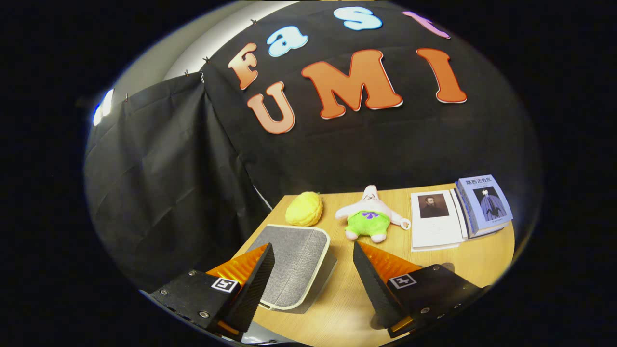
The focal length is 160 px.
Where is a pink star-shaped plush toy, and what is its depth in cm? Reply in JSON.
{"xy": [370, 214], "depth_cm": 46.3}
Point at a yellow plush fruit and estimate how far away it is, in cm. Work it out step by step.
Location: (304, 208)
Endpoints: (287, 208), (323, 208)
Size in the image = 323 − 287 = 36 px
Actual size ≈ 15.2 cm
Depth = focal length × actual size / size in the image = 160 × 15.2 / 36 = 67.6 cm
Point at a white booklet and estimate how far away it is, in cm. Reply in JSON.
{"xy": [435, 220], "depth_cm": 39.6}
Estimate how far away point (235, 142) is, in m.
1.066
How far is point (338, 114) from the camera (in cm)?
64.4
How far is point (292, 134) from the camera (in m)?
0.822
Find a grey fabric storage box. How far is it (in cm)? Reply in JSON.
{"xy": [295, 262], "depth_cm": 32.2}
